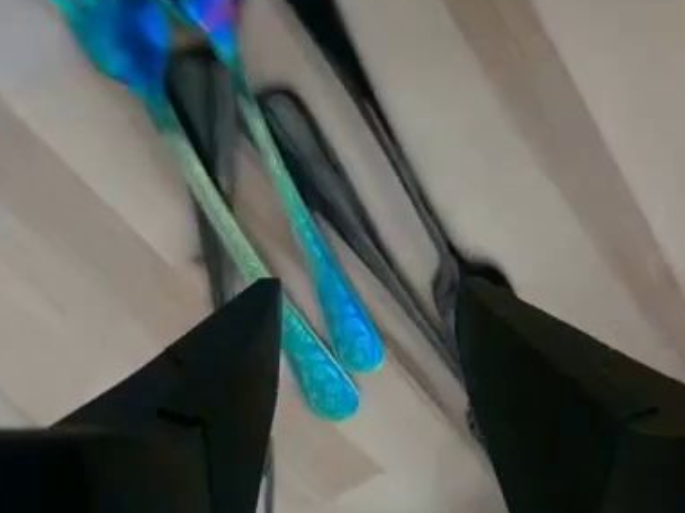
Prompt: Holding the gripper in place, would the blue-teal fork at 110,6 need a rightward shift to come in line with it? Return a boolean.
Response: true

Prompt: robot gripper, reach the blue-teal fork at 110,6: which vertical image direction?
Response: up

